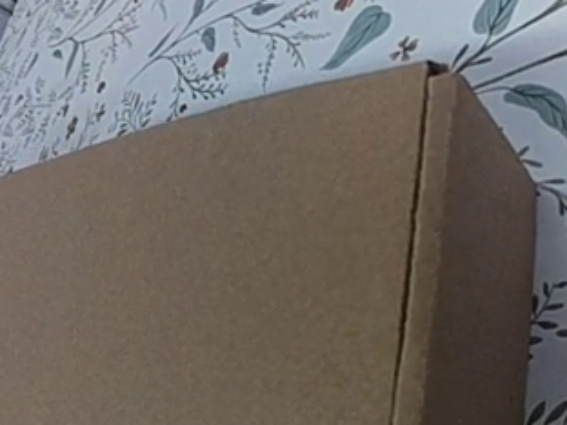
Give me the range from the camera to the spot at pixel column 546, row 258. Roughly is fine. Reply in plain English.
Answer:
The spot at pixel column 546, row 258 sits 6 in from the camera.
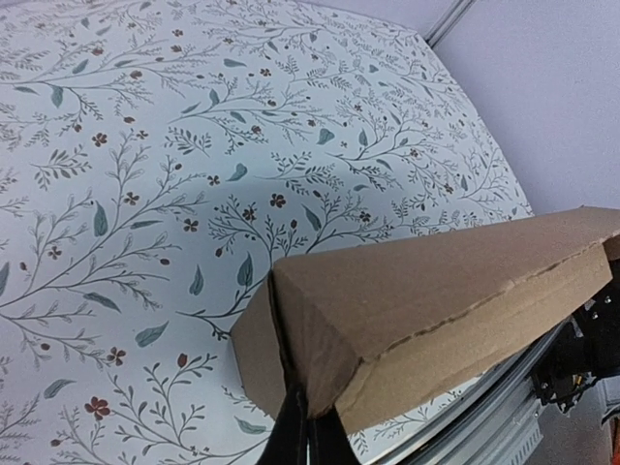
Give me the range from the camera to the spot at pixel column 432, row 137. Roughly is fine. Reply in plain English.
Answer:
The spot at pixel column 432, row 137 sits 20 in from the camera.
